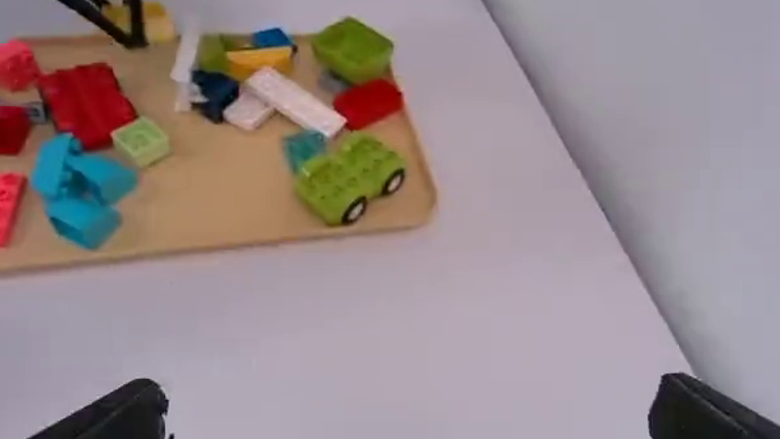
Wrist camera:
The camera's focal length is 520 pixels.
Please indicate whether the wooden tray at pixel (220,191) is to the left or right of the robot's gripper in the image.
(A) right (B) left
B
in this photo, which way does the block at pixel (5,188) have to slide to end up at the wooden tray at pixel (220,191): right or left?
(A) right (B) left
A
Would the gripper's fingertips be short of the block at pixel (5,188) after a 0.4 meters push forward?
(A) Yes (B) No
B
